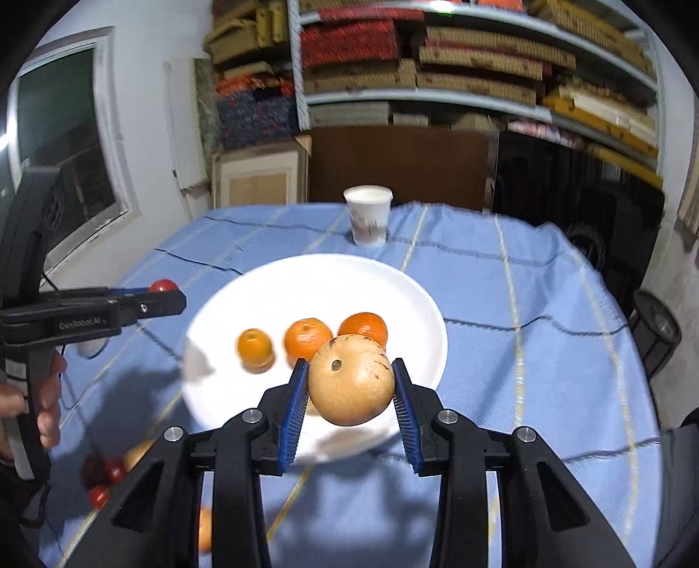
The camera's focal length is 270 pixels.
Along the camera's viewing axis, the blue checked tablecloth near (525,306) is 29.1 centimeters out.
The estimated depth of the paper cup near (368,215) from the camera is 38.5 centimeters.
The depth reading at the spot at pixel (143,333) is 29.6 centimeters.
